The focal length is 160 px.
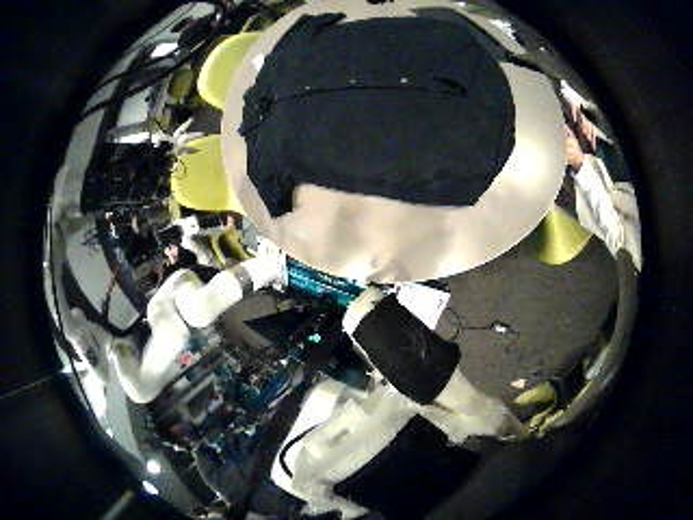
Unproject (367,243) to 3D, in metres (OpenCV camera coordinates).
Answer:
(0.050, -0.023, 0.306)

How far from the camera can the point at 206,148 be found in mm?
638

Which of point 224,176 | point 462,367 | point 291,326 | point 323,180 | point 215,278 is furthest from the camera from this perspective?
point 462,367

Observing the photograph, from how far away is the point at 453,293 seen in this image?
3.125 feet

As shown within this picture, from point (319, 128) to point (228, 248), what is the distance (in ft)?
5.693

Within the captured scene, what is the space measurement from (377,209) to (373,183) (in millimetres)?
45

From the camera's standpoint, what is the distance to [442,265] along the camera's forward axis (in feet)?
0.837

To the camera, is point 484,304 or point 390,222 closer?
point 390,222

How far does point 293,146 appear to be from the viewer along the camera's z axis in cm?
29.7

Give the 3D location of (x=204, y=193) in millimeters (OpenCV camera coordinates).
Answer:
(-831, -378, 771)

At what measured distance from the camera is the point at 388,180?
0.246 meters

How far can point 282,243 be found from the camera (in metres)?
0.406

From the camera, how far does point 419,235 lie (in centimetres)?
25.9

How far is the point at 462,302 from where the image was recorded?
3.080 ft

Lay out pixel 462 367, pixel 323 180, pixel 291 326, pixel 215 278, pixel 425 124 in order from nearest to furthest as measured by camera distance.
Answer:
1. pixel 425 124
2. pixel 323 180
3. pixel 215 278
4. pixel 291 326
5. pixel 462 367

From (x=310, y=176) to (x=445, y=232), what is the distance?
0.875 feet

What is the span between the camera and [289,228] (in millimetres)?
380

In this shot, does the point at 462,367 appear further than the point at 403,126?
Yes

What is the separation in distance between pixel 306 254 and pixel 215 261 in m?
1.386

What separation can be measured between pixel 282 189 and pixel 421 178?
0.905 ft

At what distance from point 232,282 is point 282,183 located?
28.0cm

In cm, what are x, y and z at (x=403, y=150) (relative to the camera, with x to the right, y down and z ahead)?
(10.0, -16.7, 22.0)
